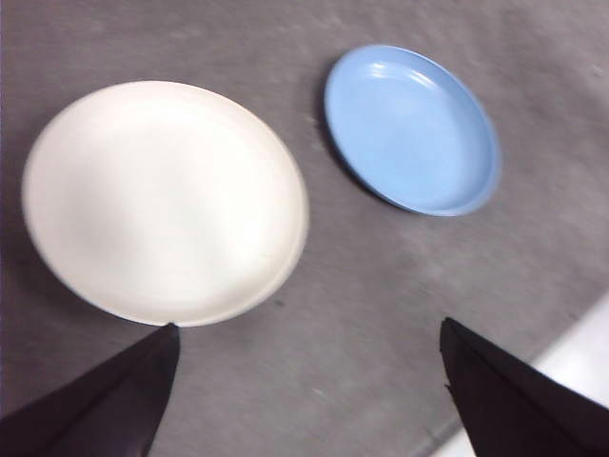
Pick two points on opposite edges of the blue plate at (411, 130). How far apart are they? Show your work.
Physical size ≈ 20.8 cm
Edge pixels: (339, 59), (483, 203)
Size in the image = √((483 − 339)² + (203 − 59)²) = 204 px
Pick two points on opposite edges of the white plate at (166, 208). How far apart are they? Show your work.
Physical size ≈ 21.1 cm
Edge pixels: (23, 198), (308, 208)
Size in the image = √((308 − 23)² + (208 − 198)²) = 285 px
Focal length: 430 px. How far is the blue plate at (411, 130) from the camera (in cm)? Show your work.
Depth = focal length × physical size ÷ size in the image = 430 × 20.8 ÷ 204 = 43.8 cm
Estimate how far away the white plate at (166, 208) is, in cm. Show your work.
Depth = focal length × physical size ÷ size in the image = 430 × 21.1 ÷ 285 = 31.8 cm
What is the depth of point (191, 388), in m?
0.31
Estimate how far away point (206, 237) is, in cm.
35.0
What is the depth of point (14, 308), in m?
0.29
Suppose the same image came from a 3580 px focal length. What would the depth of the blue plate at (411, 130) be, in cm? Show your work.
Depth = focal length × physical size ÷ size in the image = 3580 × 20.8 ÷ 204 = 365.0 cm
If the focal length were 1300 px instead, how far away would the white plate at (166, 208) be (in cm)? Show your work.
Depth = focal length × physical size ÷ size in the image = 1300 × 21.1 ÷ 285 = 96.2 cm
